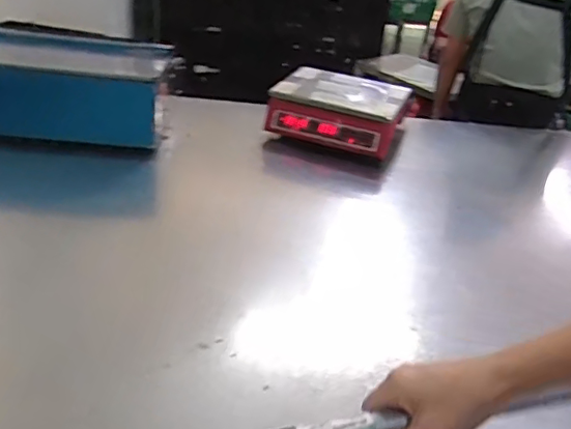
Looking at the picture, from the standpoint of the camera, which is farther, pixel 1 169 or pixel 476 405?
pixel 1 169

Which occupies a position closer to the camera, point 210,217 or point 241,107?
point 210,217

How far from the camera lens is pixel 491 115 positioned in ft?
6.087

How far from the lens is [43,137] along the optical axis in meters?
1.283

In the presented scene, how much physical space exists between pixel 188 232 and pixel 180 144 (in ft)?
0.688

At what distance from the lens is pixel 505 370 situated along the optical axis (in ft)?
1.458

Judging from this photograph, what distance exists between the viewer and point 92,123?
124.5cm

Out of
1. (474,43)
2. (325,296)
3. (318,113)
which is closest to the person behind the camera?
(325,296)

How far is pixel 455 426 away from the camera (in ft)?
1.470

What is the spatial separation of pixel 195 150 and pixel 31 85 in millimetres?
362

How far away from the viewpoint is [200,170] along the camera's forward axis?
1316 mm

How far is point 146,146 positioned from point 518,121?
1.251 metres

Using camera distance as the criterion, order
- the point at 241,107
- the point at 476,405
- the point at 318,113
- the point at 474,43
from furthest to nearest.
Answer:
the point at 474,43, the point at 241,107, the point at 318,113, the point at 476,405

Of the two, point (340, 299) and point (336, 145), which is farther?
point (336, 145)

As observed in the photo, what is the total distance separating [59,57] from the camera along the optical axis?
4.361 feet

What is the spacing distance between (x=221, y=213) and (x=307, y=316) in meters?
0.288

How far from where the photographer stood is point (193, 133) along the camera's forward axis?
1379 mm

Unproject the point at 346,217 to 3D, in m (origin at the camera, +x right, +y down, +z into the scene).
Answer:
(0.125, 0.005, 1.191)

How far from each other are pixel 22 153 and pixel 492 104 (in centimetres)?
136.2

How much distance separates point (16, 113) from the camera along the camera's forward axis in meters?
1.254

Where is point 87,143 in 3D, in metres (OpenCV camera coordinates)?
(-0.426, -0.154, 1.274)

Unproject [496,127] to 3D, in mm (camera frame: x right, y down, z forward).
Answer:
(611, -250, 1659)

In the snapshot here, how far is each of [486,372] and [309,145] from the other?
979 mm
